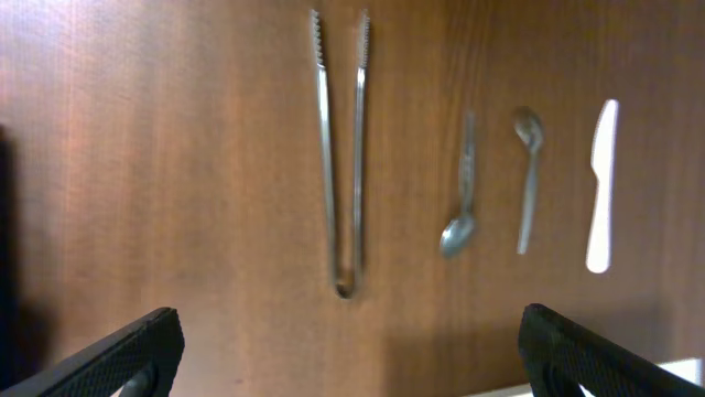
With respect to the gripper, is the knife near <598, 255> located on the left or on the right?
right

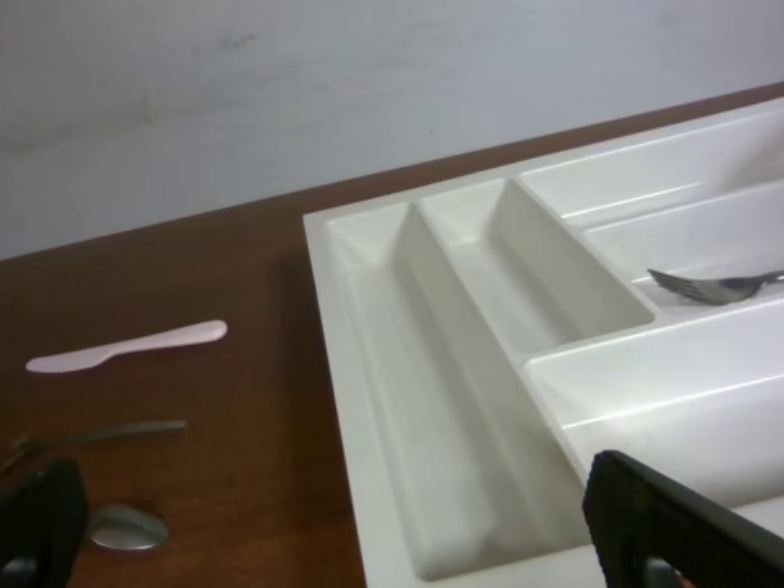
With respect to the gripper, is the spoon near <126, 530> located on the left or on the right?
left

